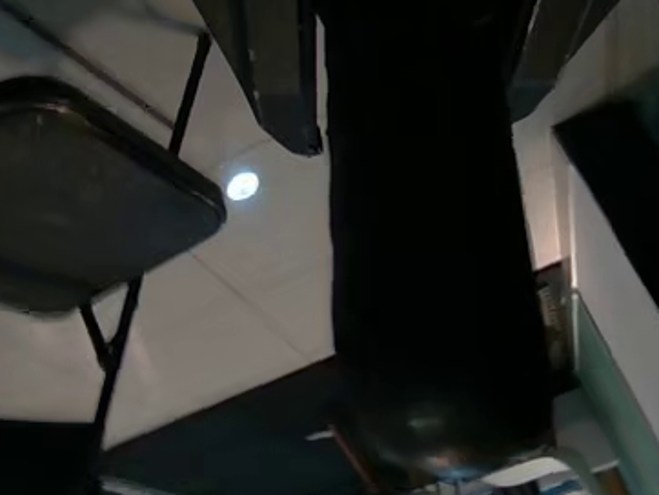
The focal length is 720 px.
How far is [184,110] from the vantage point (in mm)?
1093

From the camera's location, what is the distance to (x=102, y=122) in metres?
0.767

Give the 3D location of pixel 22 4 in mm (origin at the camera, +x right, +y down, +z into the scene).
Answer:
(-432, -343, 999)

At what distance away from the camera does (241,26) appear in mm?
74

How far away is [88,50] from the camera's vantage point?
3.599ft

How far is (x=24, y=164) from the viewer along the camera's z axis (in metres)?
0.777

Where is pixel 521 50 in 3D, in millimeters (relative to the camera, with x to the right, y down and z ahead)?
(22, -23, 82)

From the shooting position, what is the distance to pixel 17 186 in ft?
2.633

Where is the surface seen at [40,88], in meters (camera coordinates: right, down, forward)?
(-0.291, -0.161, 0.718)

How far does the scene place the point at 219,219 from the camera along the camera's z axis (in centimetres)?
94.6

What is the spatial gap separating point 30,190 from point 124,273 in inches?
8.37

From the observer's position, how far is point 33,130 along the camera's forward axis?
0.741m

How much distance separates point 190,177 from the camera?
89.0cm
